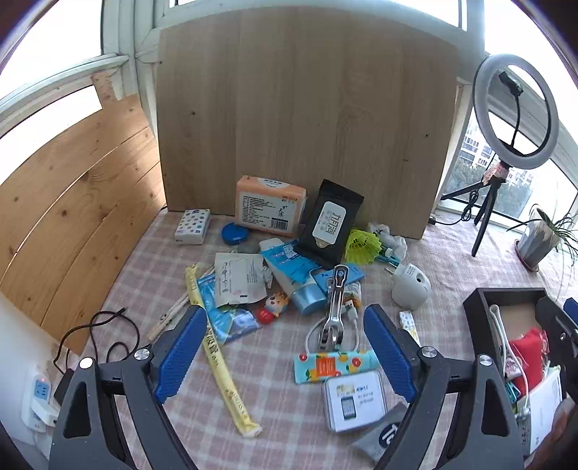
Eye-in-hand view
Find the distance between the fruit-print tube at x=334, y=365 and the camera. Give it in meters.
Approximately 0.225 meters.
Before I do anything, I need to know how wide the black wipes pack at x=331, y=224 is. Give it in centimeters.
Best guess: 6.8 centimeters.
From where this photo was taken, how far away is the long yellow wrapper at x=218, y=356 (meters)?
Looks like 0.226 meters.
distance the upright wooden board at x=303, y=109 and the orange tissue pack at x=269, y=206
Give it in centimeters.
Just about 16.0 centimeters.
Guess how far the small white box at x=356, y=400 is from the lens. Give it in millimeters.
Looks like 186 millimeters.
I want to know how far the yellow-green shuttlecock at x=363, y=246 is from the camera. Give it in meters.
0.351 meters or so.
